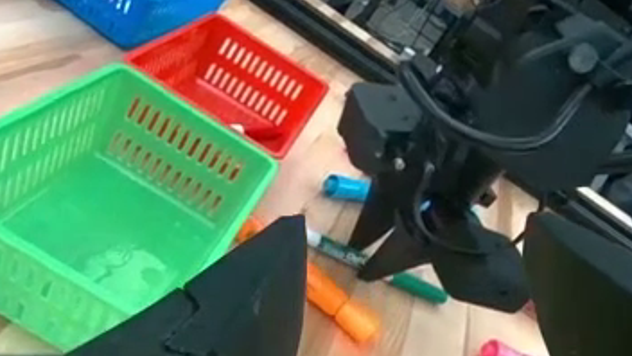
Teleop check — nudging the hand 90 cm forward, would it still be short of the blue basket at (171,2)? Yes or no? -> No
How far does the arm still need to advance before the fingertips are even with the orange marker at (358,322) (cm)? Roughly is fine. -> 20 cm
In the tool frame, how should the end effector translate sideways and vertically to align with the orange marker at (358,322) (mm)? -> Left: 17 mm, down: 166 mm
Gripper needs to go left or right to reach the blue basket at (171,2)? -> Left
